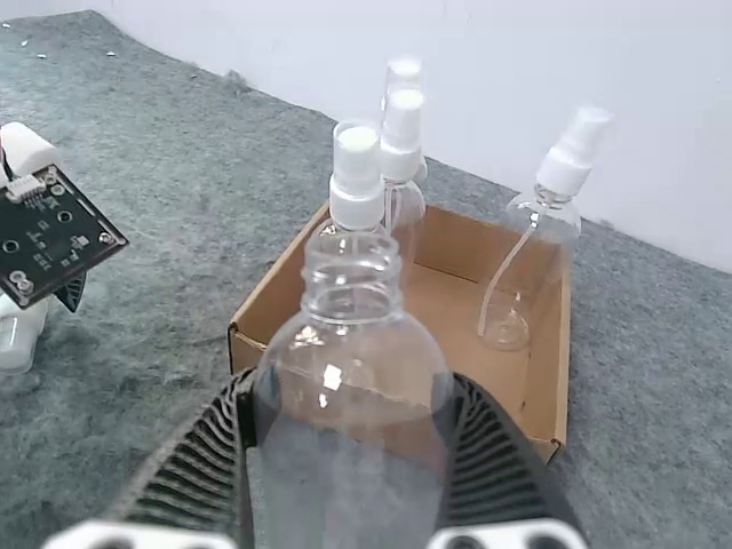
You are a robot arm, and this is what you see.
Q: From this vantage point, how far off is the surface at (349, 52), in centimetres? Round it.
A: Approximately 52 cm
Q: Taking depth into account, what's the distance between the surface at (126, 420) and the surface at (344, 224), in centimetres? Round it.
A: Approximately 16 cm
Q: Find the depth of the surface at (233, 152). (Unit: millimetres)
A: Approximately 500 mm
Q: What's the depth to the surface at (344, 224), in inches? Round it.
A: Approximately 9 in
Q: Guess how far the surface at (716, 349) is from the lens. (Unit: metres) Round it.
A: Approximately 0.39 m
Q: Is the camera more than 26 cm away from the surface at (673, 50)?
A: Yep
